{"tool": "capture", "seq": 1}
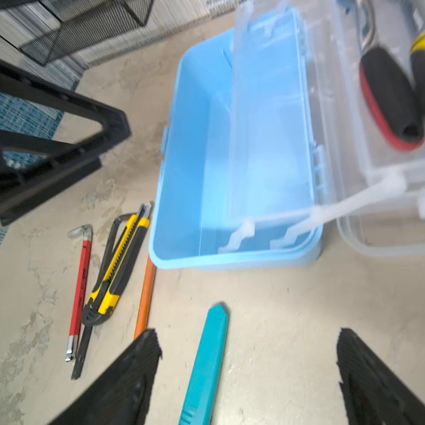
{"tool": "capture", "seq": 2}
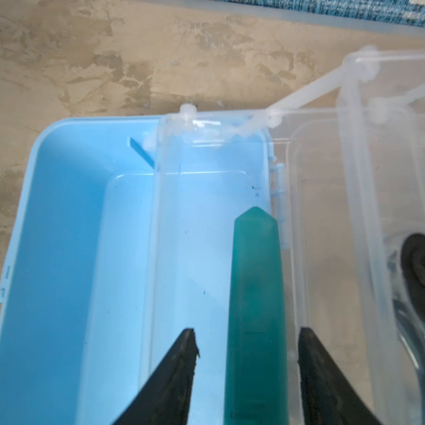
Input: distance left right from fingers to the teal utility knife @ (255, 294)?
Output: 0.5 centimeters right
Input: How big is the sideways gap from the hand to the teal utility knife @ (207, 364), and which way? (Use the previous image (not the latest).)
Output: 3.6 centimeters left
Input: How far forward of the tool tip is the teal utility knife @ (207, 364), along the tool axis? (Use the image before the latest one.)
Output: 7.9 centimeters
